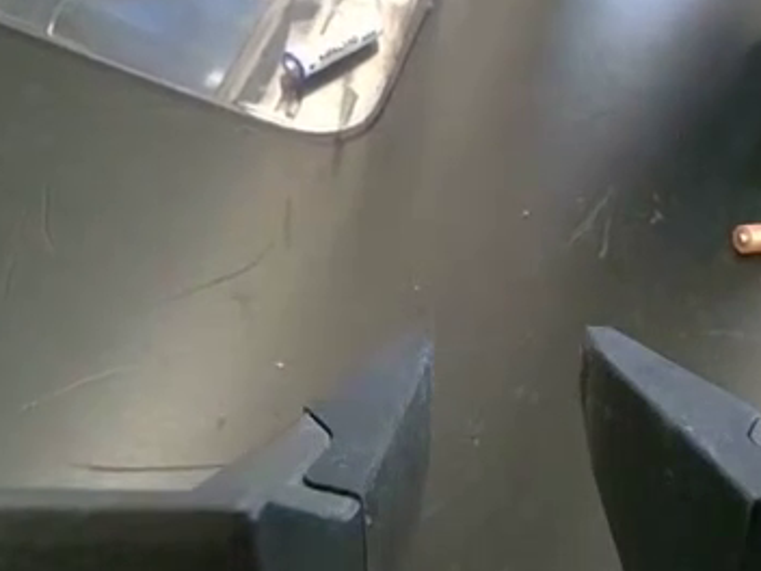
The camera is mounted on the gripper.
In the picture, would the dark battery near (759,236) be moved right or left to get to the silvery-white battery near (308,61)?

Left

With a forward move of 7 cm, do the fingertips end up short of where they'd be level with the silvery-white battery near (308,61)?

Yep

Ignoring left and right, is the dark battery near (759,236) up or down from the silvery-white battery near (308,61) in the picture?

Down

